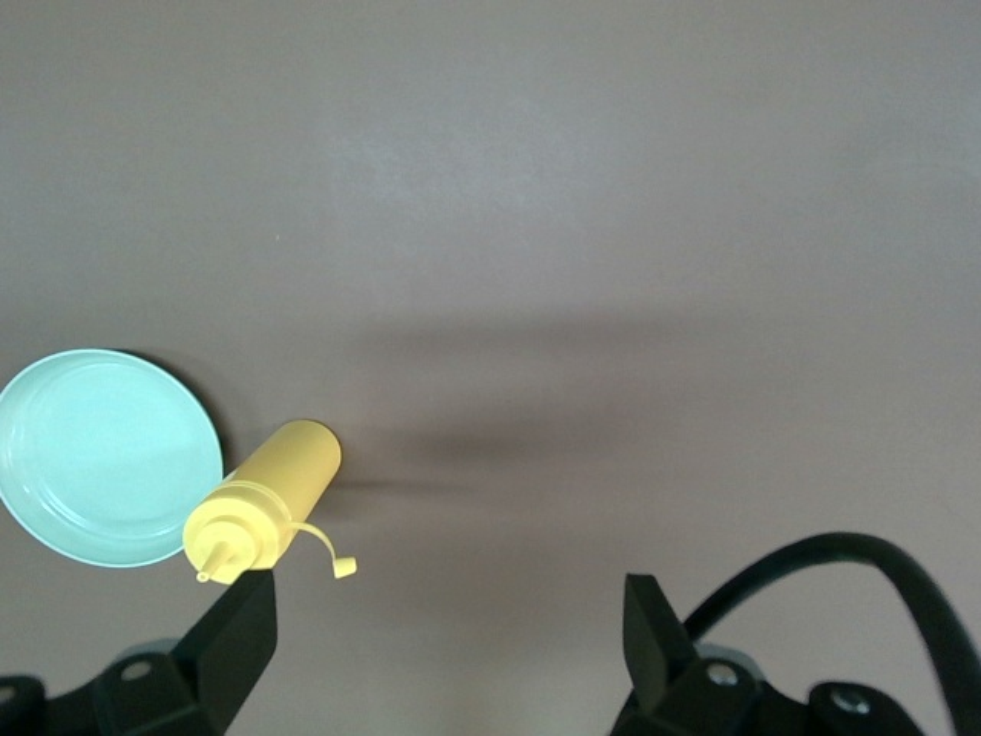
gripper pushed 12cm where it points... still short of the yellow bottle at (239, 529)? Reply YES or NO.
YES
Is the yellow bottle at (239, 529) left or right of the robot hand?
Left
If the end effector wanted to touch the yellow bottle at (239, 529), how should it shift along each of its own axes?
Left 14.3cm, then down 6.0cm, then forward 19.2cm
